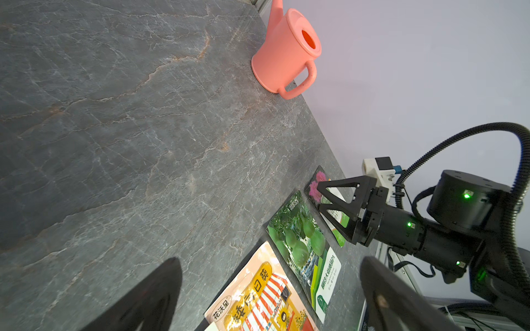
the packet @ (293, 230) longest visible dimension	6.9 in
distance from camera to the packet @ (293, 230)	13.1 in
